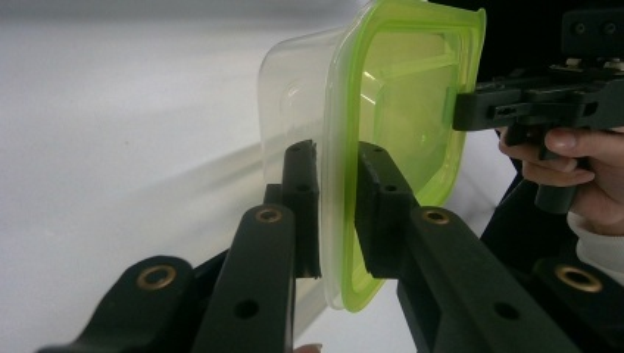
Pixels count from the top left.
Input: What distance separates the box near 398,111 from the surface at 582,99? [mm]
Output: 103 mm
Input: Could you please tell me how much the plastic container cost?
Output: I'm sorry, but the photo doesn't show what the container cost.
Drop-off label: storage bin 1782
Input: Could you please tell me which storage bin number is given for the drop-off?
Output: Storage bin 1782.
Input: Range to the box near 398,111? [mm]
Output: 186 mm
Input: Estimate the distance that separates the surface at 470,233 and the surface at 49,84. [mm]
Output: 169 mm
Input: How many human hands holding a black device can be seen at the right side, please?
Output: There is one hand holding a black device there.
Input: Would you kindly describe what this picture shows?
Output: A clear plastic container with a translucent green lid is between black gripper jaws above a white surface, while a person's hand holds another black device at the right.
